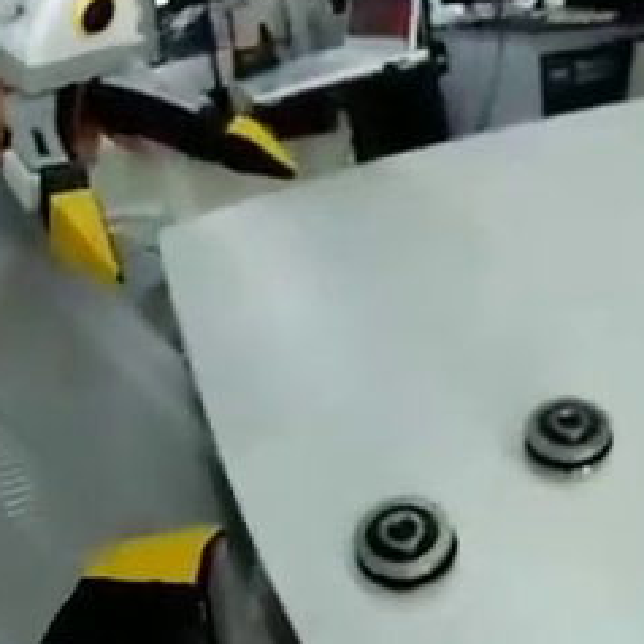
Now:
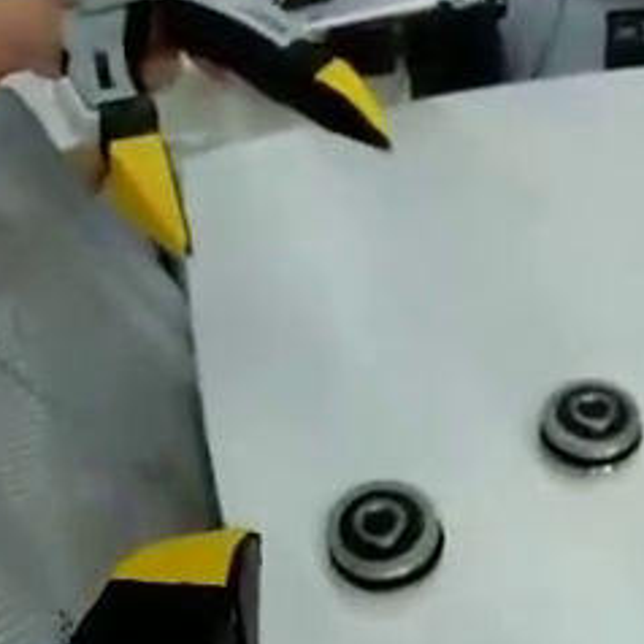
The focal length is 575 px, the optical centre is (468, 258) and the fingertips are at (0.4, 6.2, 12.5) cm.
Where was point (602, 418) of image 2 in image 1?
[577, 427]
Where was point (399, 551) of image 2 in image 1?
[420, 554]
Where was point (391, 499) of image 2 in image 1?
[410, 511]
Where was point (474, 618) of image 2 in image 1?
[491, 610]
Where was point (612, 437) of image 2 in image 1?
[587, 442]
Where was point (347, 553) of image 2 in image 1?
[375, 558]
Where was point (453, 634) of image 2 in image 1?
[474, 625]
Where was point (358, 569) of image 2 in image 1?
[385, 571]
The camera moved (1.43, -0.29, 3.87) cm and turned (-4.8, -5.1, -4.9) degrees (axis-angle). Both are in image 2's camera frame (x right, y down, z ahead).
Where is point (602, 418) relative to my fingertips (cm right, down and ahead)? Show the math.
Match in image 1: (577, 427)
Lens distortion: small
Corrected for the turn = (577, 427) rotated by (4.8, 5.1, 4.9) degrees = (615, 389)
Parallax in y = 389 - 418 = -29 px
Pixels from centre = 389 - 258 = 131 px
Depth = (focal length * move down - pixels from centre * move ahead) / parallax = (575 * (-0.29) - 131 * 3.87) / (-29) = (-166.75 - 506.97) / (-29) = -673.72 / (-29) = 23.2 cm
Right of the camera ≈ 5.6 cm
Down from the camera ≈ 6.8 cm
From the fingertips = (right, down, depth) - fingertips = (5.6, 6.8, 23.2) - (0.4, 6.2, 12.5) = (5.2, 0.6, 10.7) cm
Would the fingertips close on that exact spot? no
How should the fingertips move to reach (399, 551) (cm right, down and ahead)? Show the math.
Match in image 1: (420, 554)
Lens distortion: significant, but it mostly cancels in the depth
Corrected for the turn = (420, 554) rotated by (4.8, 5.1, 4.9) degrees = (450, 491)
Parallax in y = 491 - 551 = -60 px
Pixels from centre = 491 - 258 = 233 px
Depth = (focal length * move down - pixels from centre * move ahead) / parallax = (575 * (-0.29) - 233 * 3.87) / (-60) = (-166.75 - 901.71) / (-60) = -1068.46 / (-60) = 17.8 cm
Right of the camera ≈ -2.4 cm
Down from the camera ≈ 10.0 cm
From the fingertips = (right, down, depth) - fingertips = (-2.4, 10.0, 17.8) - (0.4, 6.2, 12.5) = (-2.8, 3.8, 5.3) cm
Would the fingertips close on that exact spot? no
